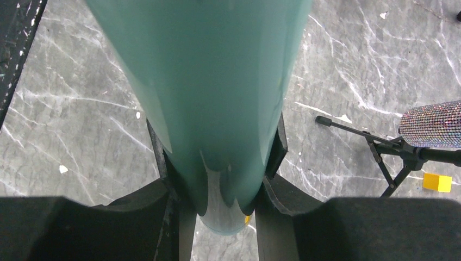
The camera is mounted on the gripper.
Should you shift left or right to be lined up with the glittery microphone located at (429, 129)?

right

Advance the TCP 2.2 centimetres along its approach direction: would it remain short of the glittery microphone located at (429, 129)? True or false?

True.

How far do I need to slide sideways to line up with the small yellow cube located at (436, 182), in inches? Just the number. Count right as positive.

13.0

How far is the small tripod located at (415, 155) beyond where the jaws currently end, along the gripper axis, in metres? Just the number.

0.078

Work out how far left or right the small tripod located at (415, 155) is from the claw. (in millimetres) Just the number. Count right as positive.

226

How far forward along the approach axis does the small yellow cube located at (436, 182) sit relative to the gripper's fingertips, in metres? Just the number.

0.097

